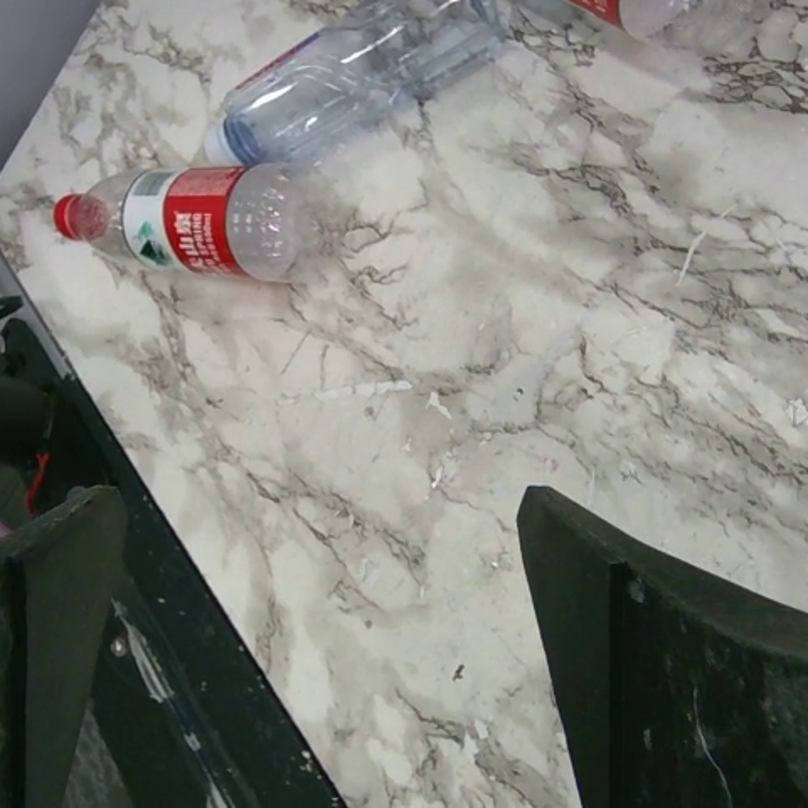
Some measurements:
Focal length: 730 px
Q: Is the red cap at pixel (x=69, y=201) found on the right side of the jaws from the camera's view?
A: No
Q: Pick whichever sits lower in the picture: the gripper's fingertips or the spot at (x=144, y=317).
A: The gripper's fingertips
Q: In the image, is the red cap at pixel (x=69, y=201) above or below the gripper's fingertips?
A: Above
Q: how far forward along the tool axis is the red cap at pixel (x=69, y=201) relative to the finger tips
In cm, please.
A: 35.0 centimetres
